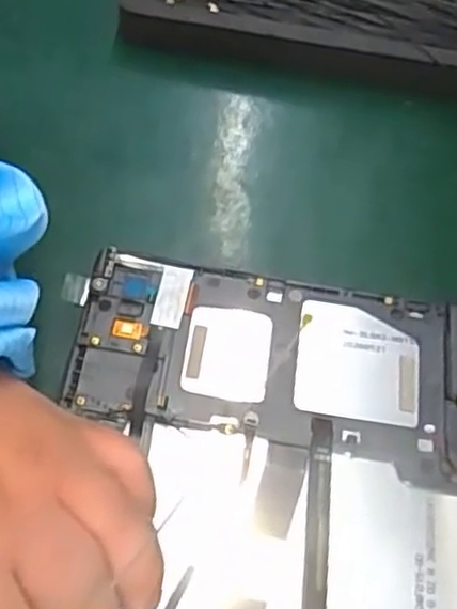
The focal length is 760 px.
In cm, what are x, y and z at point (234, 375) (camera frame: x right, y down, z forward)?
(0.2, 2.3, 26.3)

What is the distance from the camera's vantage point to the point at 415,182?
1.095 ft

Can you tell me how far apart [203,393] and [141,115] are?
144 mm

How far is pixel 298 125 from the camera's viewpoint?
34.6cm

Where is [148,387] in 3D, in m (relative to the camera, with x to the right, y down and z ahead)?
(-0.027, 0.027, 0.257)

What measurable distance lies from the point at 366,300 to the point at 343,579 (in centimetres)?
9.5

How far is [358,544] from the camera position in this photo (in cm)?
24.0

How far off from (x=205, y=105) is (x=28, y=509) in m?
0.210

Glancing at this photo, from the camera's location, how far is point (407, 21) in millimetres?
359

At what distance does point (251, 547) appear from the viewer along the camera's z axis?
0.240 meters

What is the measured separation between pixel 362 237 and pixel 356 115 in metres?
0.062

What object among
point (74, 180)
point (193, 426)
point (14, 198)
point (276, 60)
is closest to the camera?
point (14, 198)

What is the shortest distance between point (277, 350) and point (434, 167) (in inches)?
4.90

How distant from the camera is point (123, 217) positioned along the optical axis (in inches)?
12.26

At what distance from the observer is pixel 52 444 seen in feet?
0.691

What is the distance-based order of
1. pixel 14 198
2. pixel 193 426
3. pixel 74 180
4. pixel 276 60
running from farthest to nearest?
pixel 276 60 → pixel 74 180 → pixel 193 426 → pixel 14 198

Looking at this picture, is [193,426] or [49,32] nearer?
[193,426]

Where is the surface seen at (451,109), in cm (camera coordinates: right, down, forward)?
(10.0, -8.8, 34.3)

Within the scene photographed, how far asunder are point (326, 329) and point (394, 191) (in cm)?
9.1

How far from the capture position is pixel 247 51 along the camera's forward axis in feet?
1.135

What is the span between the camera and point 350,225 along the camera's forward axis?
328mm

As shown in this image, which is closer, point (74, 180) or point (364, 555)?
point (364, 555)
